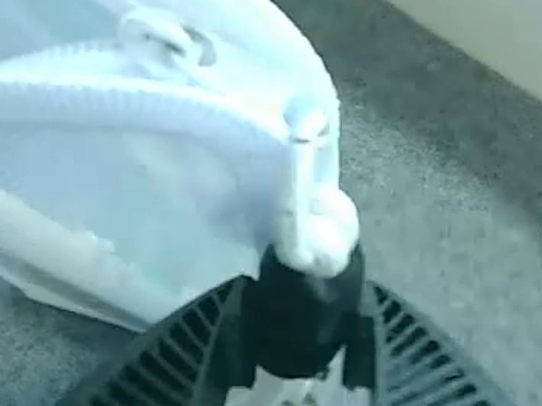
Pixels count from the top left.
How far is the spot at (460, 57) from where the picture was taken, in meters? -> About 0.472m.
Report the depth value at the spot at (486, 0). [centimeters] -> About 45.6cm.
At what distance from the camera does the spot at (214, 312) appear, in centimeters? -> About 11.7cm.
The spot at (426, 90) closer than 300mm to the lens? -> No.
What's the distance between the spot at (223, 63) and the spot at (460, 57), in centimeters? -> About 39.4cm.
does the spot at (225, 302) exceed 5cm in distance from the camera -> Yes.
